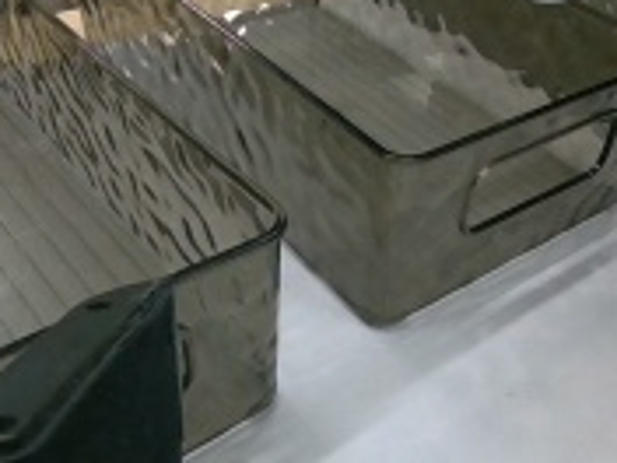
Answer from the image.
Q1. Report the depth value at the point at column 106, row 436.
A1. 7.8 centimeters

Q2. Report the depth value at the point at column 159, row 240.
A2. 29.1 centimeters

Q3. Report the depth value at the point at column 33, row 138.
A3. 36.5 centimeters

